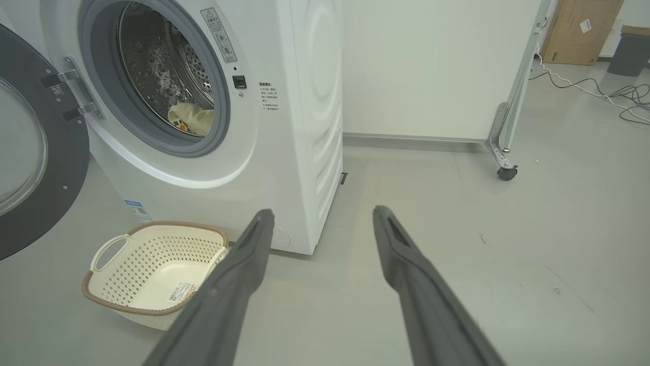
Ranking the point at (44, 308) and the point at (508, 81) by depth, the farther comes out as the point at (508, 81).
The camera depth at the point at (546, 160) is 102.6 cm.
A string stretched from the point at (52, 130) to the point at (44, 308) would measure 51.1 cm.
The distance from the camera to the point at (52, 130) comes out to 48.9 cm.
Measured from the camera, the closer of the point at (417, 213) and the point at (593, 116) is the point at (417, 213).
The point at (258, 150) has a depth from the camera of 50.4 cm.
The distance from the point at (593, 116) to the point at (417, 213) is 139.5 cm.
